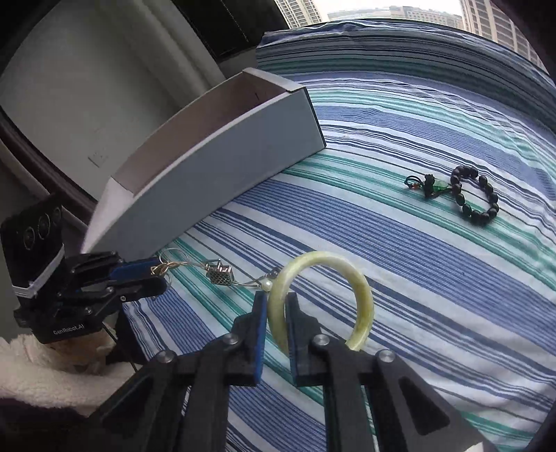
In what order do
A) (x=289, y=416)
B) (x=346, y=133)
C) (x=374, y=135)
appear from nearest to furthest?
(x=289, y=416), (x=374, y=135), (x=346, y=133)

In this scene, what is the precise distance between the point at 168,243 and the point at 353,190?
29.2 centimetres

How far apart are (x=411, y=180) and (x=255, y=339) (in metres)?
0.232

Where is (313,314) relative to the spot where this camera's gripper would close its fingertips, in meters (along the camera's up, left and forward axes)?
(-0.032, -0.034, 0.056)

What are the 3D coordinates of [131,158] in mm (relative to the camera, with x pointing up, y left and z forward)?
(218, 385, 449)

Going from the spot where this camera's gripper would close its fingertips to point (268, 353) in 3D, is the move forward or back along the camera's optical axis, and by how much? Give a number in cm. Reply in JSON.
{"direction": "forward", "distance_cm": 5.4}

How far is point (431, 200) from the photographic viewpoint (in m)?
0.183

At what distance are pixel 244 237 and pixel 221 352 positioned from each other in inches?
7.84

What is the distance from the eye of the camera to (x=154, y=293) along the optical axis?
15.1cm

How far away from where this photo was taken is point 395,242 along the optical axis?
0.602ft

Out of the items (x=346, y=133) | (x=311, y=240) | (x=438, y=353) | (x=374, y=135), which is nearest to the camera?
(x=438, y=353)

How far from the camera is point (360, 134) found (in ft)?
0.878

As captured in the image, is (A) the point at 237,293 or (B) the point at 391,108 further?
(B) the point at 391,108

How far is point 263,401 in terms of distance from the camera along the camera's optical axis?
159 mm

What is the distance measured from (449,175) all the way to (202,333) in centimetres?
34.8

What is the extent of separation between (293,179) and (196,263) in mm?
173

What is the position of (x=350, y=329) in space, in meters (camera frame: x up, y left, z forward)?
(-0.077, -0.065, 0.165)

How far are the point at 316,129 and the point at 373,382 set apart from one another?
280 millimetres

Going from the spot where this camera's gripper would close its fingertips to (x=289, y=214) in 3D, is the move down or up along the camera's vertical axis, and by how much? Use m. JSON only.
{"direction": "up", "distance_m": 0.067}

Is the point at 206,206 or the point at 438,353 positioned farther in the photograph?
the point at 206,206

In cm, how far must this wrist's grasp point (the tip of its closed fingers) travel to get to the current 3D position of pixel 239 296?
10.8

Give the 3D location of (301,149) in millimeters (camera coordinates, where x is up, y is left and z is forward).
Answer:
(124, -36, 274)

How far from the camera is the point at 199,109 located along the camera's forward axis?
1.414 ft

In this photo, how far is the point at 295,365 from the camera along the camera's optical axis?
7.0 centimetres

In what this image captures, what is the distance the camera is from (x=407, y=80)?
0.970 ft

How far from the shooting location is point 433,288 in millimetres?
147

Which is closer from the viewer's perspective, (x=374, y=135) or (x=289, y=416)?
(x=289, y=416)
